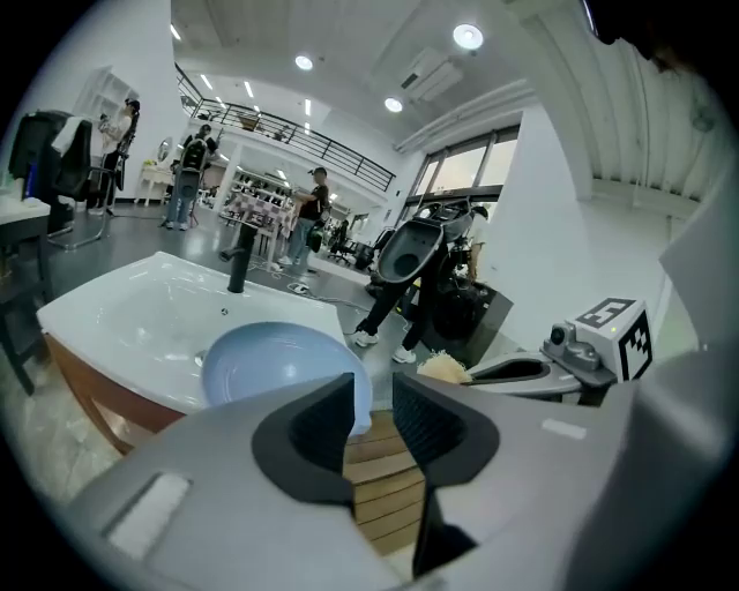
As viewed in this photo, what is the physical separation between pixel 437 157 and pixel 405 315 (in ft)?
15.95

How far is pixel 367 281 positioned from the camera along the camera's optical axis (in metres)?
3.50

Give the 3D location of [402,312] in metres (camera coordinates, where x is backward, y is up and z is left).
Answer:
(-2.519, -0.288, -0.445)

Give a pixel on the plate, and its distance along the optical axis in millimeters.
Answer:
(271, 361), 251 millimeters

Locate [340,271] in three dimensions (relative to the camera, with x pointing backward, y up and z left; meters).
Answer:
(-3.443, 0.417, 0.638)

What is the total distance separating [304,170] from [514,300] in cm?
567.6

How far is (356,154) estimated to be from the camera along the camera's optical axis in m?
4.65

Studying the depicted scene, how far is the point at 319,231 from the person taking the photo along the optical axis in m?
2.30

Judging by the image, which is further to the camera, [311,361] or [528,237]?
[528,237]

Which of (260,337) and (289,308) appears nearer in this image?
(260,337)

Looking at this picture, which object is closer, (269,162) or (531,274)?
(531,274)

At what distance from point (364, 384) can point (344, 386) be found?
224 mm

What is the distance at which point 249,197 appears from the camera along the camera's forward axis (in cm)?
140.0

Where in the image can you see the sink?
[117, 313]

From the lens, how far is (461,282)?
1.64 m

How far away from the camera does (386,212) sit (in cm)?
534.1

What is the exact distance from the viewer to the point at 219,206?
11.259 feet

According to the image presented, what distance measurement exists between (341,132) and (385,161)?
1.69m

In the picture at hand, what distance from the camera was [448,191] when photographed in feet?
11.55
